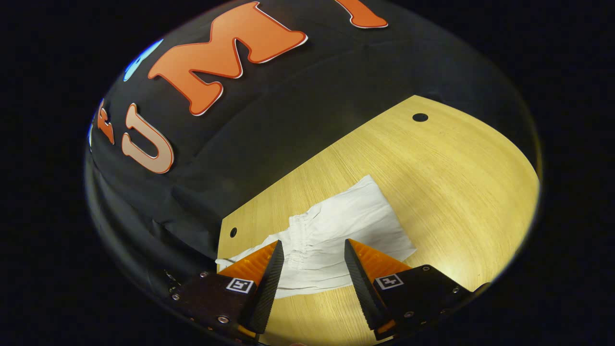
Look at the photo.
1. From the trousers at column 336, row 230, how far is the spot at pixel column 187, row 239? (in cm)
86.9 centimeters
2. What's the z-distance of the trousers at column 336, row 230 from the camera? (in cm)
32.7 centimeters
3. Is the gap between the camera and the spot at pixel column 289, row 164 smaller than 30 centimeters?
no
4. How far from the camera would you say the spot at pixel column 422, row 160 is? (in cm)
29.8 centimeters
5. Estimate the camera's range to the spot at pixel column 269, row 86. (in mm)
343 millimeters
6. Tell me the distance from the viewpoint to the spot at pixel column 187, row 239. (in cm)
68.7 centimeters
